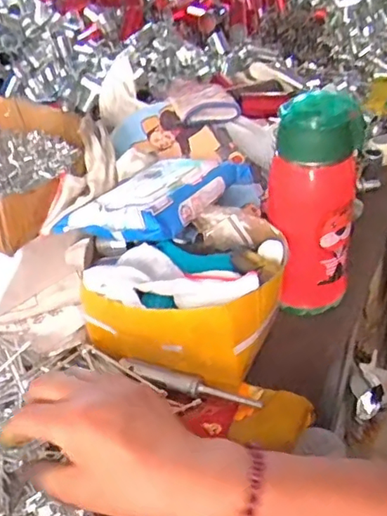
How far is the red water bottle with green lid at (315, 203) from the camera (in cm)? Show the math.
Edges: (325, 88), (296, 314)
True size across the line of sight ≈ 21.1 cm
Apparent size = √((325 − 296)² + (314 − 88)²) = 228 px
Focal length ≈ 550 px
Distance from the camera = focal length × true size ÷ apparent size = 550 × 21.1 ÷ 228 = 50.9 cm
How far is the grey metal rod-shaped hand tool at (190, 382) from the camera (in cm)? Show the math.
Edges: (119, 363), (262, 405)
True size across the line of sight ≈ 13.1 cm
Apparent size = √((262 − 119)² + (405 − 363)²) = 149 px
Distance from the camera = focal length × true size ÷ apparent size = 550 × 13.1 ÷ 149 = 48.4 cm
